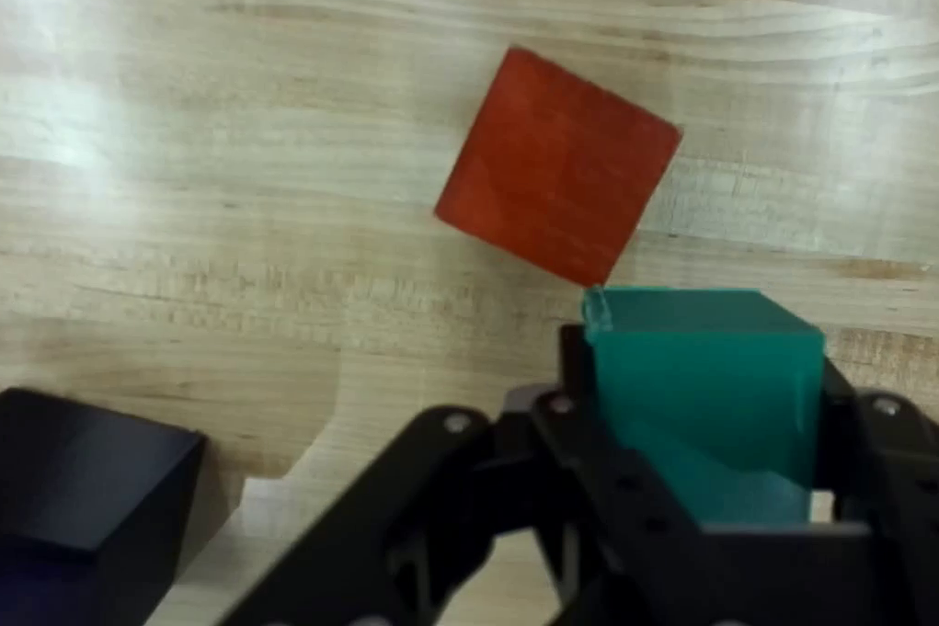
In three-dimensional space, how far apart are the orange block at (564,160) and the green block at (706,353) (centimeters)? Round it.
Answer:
That's roughly 6 centimeters.
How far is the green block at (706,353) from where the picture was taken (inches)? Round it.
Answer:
Roughly 6 inches.
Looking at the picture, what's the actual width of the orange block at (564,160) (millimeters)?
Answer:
Best guess: 48 millimeters.
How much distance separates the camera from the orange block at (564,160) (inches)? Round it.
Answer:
I'd say 7 inches.
